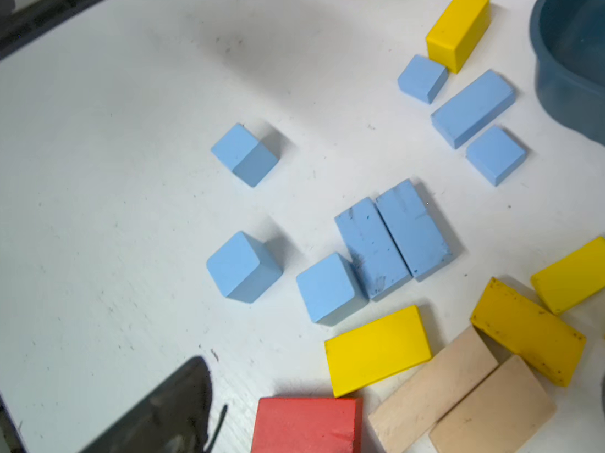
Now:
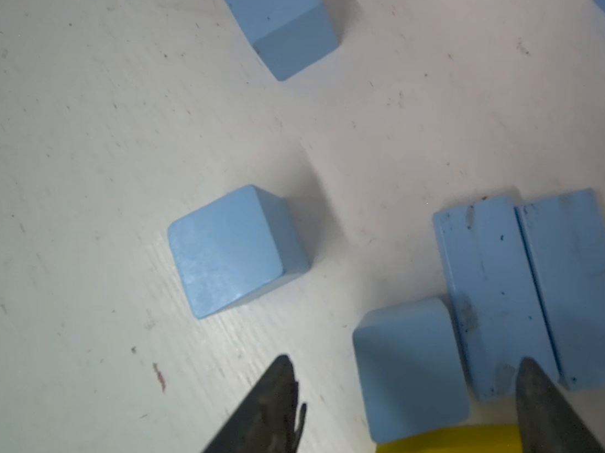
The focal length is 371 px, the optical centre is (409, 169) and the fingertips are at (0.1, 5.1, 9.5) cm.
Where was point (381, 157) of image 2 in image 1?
[309, 205]
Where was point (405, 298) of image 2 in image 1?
[320, 259]
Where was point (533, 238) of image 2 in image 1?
[383, 211]
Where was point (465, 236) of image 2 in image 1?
[349, 223]
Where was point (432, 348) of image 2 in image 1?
[333, 276]
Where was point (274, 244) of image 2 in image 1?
[254, 252]
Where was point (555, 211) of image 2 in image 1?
[392, 194]
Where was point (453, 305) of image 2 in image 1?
[350, 258]
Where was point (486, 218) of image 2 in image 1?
[358, 211]
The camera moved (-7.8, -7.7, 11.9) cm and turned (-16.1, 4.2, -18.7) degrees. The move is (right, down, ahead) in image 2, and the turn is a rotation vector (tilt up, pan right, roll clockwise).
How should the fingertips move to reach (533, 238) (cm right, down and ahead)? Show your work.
In image 1: (383, 211)
Lens distortion: small
Without the rotation = (383, 211) rotated by (16.1, -4.2, 18.7) degrees = (360, 92)
Disparity in x = 360 - 533 = -173 px
Pixels from centre = 360 - 409 = -49 px
Depth = (focal length * move right - pixels from centre * move ahead) / disparity = (371 * (-7.8) - (-49) * 11.9) / (-173) = (-2893.8 - (-583.1)) / (-173) = -2310.7 / (-173) = 13.4 cm
Right of the camera ~ 4.5 cm
Down from the camera ~ 2.3 cm
From the fingertips = (right, down, depth) - fingertips = (4.5, 2.3, 13.4) - (0.1, 5.1, 9.5) = (4.4, -2.8, 3.9) cm
Between the fingers? no
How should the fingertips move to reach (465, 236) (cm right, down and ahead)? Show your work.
In image 1: (349, 223)
Lens distortion: small
Without the rotation = (349, 223) rotated by (16.1, -4.2, 18.7) degrees = (323, 93)
Disparity in y = 93 - 236 = -143 px
Pixels from centre = 93 - 169 = -76 px
Depth = (focal length * move down - pixels from centre * move ahead) / disparity = (371 * (-7.7) - (-76) * 11.9) / (-143) = (-2856.7 - (-904.4)) / (-143) = -1952.3 / (-143) = 13.7 cm
Right of the camera ~ 2.1 cm
Down from the camera ~ 2.3 cm
From the fingertips = (right, down, depth) - fingertips = (2.1, 2.3, 13.7) - (0.1, 5.1, 9.5) = (2.0, -2.8, 4.2) cm
Between the fingers? no
